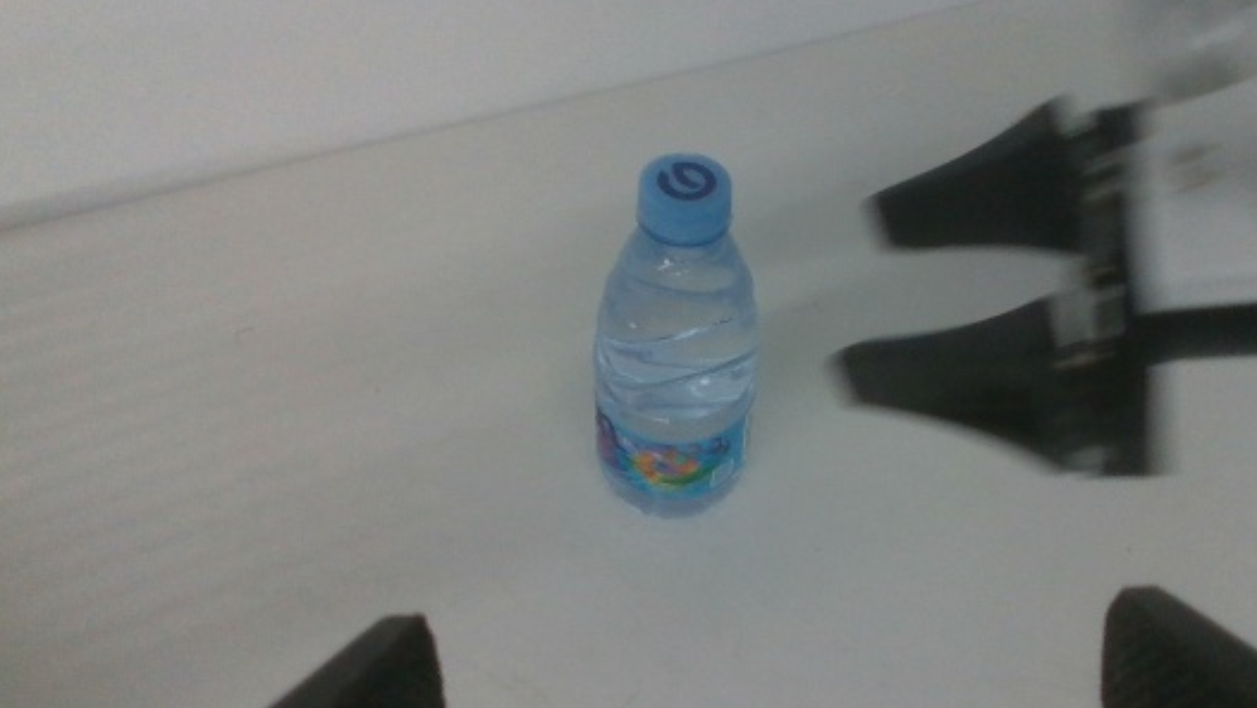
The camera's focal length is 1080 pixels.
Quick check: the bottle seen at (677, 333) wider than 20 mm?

Yep.

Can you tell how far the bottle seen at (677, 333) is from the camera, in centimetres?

Around 37.5 cm.

